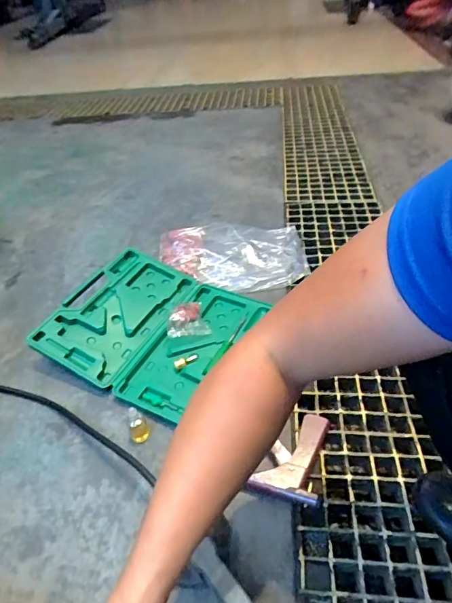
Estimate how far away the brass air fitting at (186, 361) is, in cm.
79.1
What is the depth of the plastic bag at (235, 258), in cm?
104.7
